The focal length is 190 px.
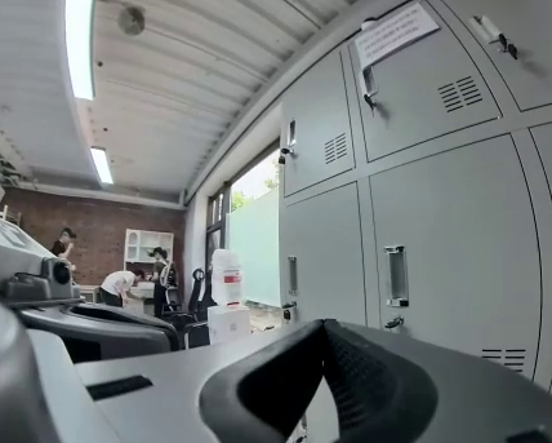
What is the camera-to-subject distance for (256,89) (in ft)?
5.960

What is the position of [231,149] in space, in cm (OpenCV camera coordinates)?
(-58.9, -91.2, 246.6)

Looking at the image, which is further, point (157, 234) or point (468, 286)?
point (157, 234)

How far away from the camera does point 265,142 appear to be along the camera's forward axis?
2211 millimetres

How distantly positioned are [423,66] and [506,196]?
0.305m

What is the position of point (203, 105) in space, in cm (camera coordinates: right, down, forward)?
(-85.8, -126.6, 201.7)

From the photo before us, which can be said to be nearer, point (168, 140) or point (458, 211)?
point (458, 211)

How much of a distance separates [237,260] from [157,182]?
3271 mm

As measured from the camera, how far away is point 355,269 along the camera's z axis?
1.164ft

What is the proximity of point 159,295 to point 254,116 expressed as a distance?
2964mm

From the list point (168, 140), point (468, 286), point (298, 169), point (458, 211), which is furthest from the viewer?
point (168, 140)

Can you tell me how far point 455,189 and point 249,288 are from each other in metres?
2.373

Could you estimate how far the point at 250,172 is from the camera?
2713mm

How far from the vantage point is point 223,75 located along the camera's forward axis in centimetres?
164.6

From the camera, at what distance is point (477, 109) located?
0.578 ft

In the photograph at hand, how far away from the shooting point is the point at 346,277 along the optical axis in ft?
1.218

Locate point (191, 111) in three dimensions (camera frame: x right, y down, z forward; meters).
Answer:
(-1.020, -1.238, 2.098)

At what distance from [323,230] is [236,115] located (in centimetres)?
224.4

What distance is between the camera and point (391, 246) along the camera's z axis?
0.295 m

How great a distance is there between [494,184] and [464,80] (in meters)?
0.200

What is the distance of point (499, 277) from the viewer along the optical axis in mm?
145

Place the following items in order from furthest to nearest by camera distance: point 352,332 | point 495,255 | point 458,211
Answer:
1. point 458,211
2. point 495,255
3. point 352,332

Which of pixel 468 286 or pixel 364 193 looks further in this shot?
pixel 364 193
